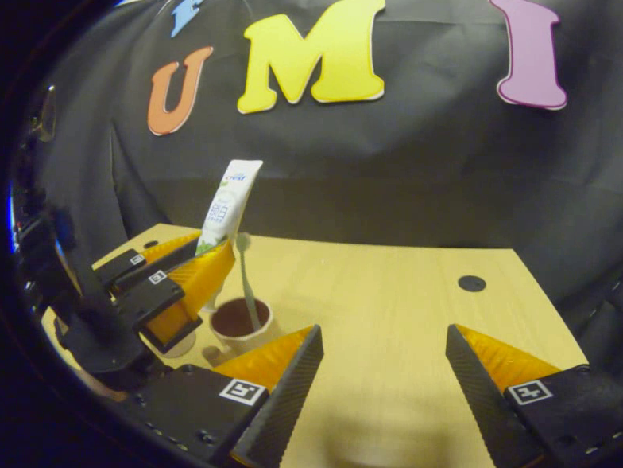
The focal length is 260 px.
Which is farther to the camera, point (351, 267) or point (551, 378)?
point (351, 267)

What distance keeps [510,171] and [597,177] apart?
0.235 meters

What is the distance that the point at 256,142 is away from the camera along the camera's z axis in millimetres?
547

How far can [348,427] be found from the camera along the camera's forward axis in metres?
0.183

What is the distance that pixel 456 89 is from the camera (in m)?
0.343

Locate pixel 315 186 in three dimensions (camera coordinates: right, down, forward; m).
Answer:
(0.007, -0.111, 0.537)

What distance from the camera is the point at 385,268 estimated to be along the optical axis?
1.490 feet

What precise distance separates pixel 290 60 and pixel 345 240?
1.541ft

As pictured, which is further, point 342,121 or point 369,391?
point 342,121

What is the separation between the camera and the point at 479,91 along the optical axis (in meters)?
0.327

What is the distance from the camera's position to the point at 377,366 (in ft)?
0.832

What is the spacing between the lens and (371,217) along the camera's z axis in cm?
52.8

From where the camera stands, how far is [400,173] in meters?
0.461

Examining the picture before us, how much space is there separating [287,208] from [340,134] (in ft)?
0.710

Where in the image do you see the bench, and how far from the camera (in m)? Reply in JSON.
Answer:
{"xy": [386, 324], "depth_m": 0.320}

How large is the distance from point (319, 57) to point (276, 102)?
137 mm

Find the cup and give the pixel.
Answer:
(241,322)

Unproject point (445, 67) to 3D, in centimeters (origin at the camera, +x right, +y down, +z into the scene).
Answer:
(20.9, -34.3, 33.2)

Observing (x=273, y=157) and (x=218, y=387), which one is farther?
(x=273, y=157)
